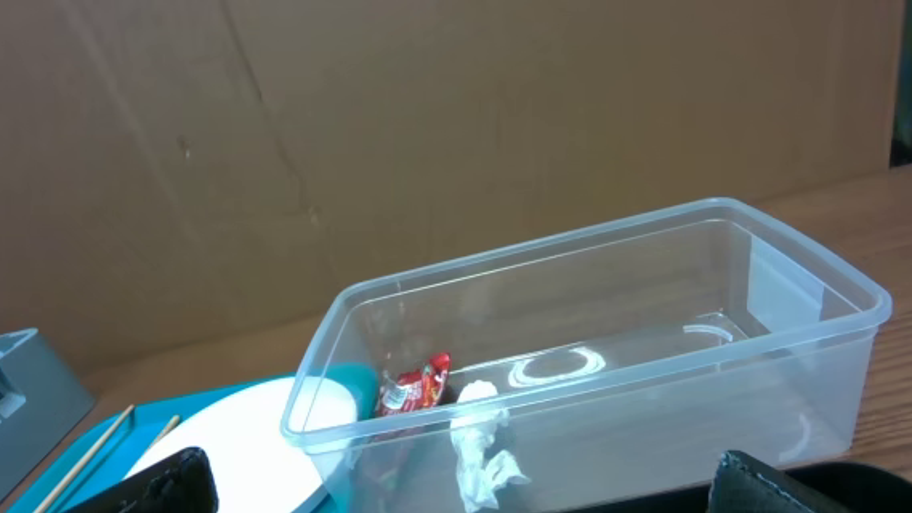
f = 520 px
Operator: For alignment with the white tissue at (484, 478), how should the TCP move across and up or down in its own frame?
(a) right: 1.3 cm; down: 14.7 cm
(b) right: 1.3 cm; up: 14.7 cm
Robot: a
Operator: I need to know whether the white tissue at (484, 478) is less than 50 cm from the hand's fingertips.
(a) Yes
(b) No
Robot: a
